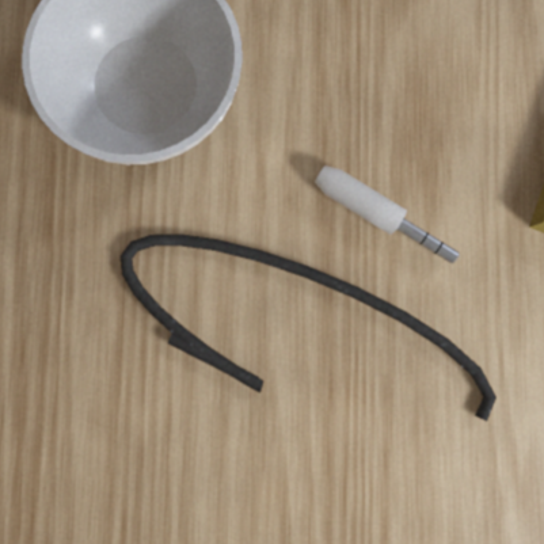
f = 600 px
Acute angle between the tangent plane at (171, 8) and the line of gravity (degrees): 37°
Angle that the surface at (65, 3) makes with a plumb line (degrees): 14°
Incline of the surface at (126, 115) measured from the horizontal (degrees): 0°
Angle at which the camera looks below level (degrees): 85°
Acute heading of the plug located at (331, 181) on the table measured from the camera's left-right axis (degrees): 32°
